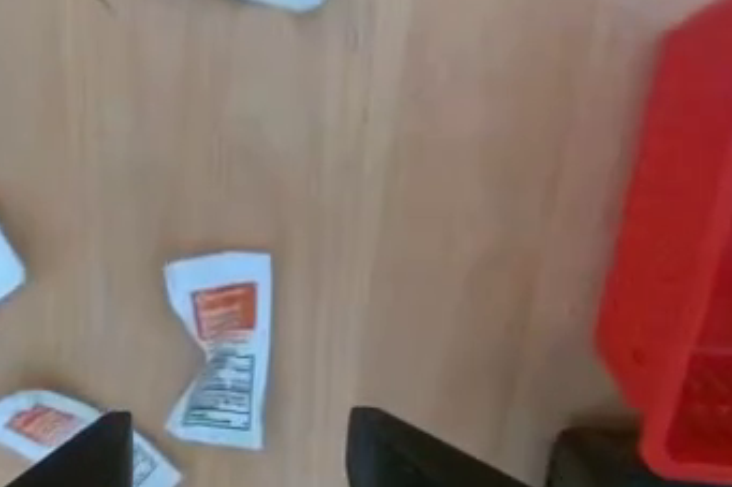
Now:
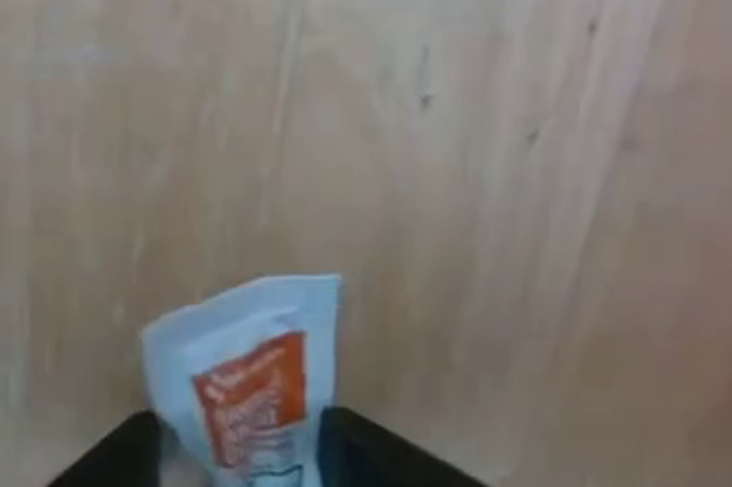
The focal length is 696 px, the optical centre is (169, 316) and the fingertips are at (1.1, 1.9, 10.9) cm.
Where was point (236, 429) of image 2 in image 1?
[211, 320]
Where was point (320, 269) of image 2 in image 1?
[258, 247]
